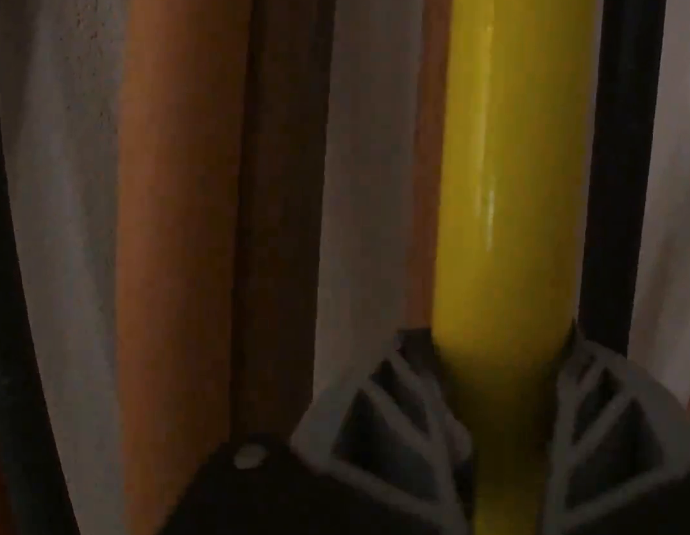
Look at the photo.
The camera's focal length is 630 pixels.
Of the broom @ <517, 2> and the surface at <220, 200>, nearest the camera position is the broom @ <517, 2>.
In camera coordinates, the surface at <617, 392> has a depth of 0.09 meters.
Measured in 3D, the distance from the surface at <651, 97> to the surface at <220, 200> is 0.20 meters.
As the crow flies, the surface at <12, 323> to the broom @ <517, 2> is 0.25 meters.
Comparing the surface at <74, 383> and the surface at <506, 437>, the smaller distance from the camera belongs to the surface at <506, 437>.
